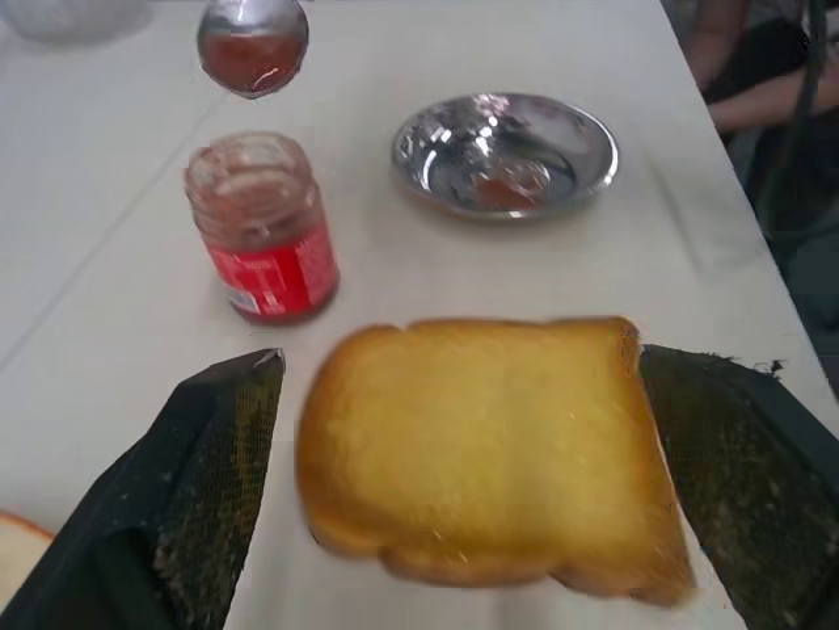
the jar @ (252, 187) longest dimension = 9.1 cm
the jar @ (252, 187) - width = 5.5 cm
